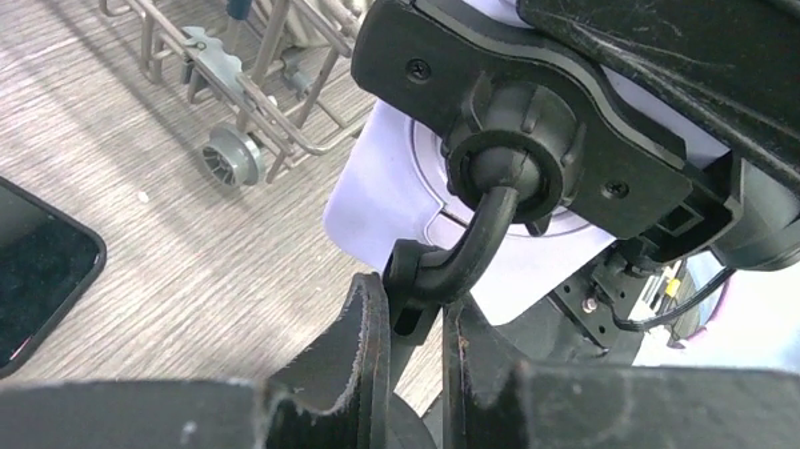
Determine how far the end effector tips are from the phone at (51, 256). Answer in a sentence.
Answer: It measures 0.182 meters.
